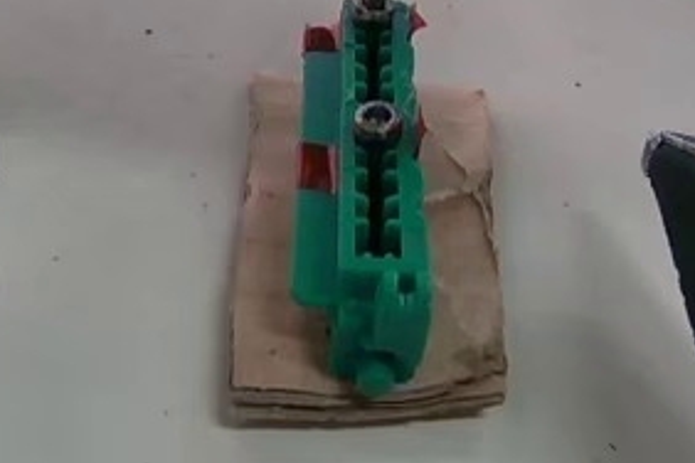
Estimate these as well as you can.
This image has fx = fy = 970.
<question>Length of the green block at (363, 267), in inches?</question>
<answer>Roughly 1.6 in</answer>
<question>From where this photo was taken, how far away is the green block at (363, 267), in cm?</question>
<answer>Roughly 9.0 cm</answer>
